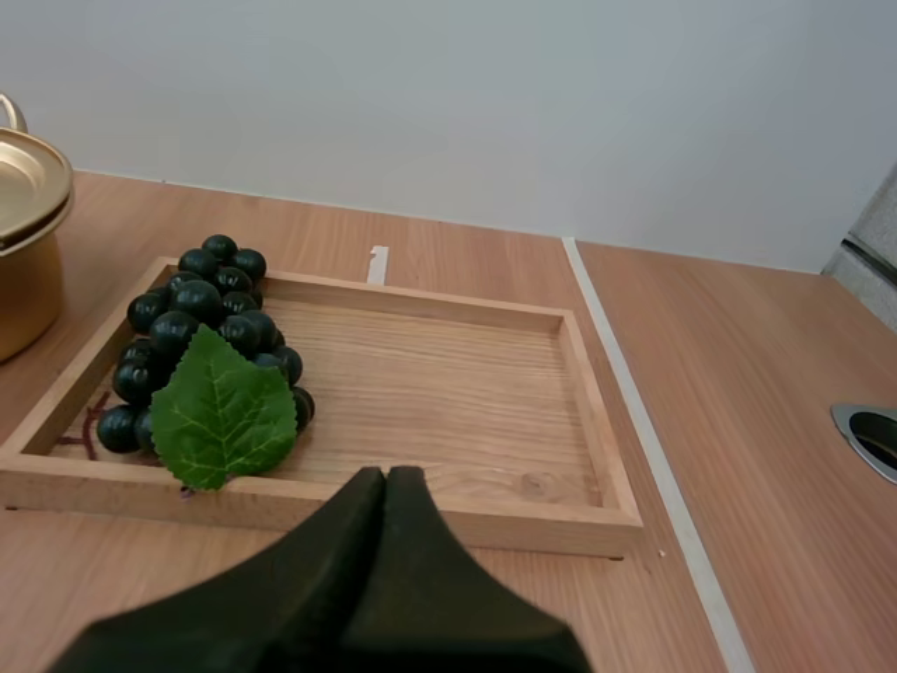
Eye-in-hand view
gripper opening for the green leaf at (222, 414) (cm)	5.2
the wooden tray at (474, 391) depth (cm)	30.4
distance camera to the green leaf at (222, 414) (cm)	20.9
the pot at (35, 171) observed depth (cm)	28.6
